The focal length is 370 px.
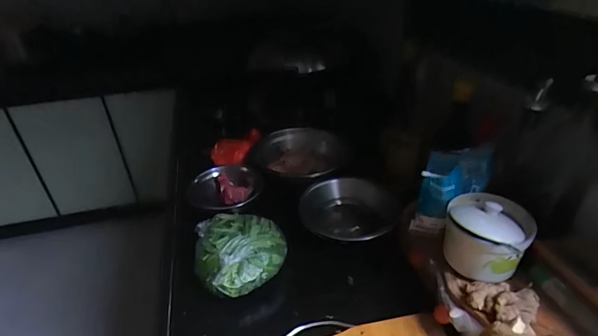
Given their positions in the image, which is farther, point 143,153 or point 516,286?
point 143,153

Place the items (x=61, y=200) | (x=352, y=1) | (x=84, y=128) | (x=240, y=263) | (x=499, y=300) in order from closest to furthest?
(x=499, y=300), (x=240, y=263), (x=352, y=1), (x=84, y=128), (x=61, y=200)

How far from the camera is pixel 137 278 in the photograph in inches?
73.15

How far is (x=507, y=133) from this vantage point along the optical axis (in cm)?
52.9

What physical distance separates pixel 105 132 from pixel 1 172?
51.2 cm

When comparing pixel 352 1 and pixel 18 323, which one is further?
pixel 18 323

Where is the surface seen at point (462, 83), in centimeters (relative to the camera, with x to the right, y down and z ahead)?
(28.2, -14.5, 63.6)

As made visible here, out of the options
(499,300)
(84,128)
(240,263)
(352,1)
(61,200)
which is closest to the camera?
(499,300)

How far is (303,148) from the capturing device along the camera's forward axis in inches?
34.87

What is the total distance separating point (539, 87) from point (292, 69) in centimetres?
59.9

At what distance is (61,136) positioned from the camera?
1.640 m

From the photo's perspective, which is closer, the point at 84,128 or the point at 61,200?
the point at 84,128

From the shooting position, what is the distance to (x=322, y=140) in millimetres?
898

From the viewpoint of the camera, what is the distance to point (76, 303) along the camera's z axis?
1851mm

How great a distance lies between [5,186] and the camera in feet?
5.574

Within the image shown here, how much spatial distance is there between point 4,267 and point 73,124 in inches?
33.86

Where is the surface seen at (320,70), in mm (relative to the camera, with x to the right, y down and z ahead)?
(56, -254, 959)

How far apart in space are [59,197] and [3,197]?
0.743ft

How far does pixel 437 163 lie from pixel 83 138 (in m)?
1.624

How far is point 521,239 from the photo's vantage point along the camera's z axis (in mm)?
432

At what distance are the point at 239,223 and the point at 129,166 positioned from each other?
131.8 cm

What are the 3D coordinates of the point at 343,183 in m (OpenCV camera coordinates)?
(0.090, 0.031, 0.745)

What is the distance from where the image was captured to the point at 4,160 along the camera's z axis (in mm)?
1643
